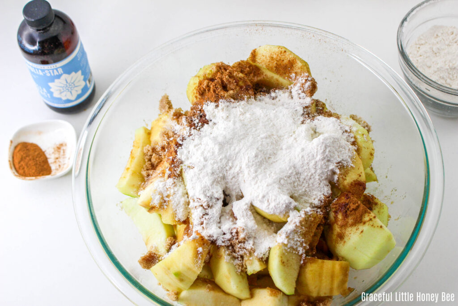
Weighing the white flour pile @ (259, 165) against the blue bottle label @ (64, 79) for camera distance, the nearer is the white flour pile.
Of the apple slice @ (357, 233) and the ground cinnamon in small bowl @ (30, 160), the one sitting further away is the ground cinnamon in small bowl.
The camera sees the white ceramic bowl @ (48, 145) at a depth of fifty-eight centimetres.
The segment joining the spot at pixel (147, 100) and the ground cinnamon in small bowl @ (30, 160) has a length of thirteen centimetres.
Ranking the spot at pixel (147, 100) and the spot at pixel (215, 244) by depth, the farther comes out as the spot at pixel (147, 100).
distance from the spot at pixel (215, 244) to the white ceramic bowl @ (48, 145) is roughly twenty-three centimetres
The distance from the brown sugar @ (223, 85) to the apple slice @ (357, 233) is sixteen centimetres.
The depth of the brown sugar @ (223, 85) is forty-eight centimetres.
